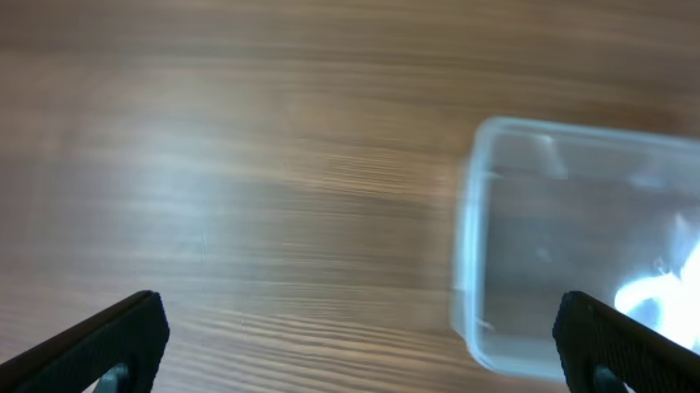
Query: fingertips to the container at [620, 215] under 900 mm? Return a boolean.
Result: True
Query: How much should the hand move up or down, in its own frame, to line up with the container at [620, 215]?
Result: Down: 152 mm
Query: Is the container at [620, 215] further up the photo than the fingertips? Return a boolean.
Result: True
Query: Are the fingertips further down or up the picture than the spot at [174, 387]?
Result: Up
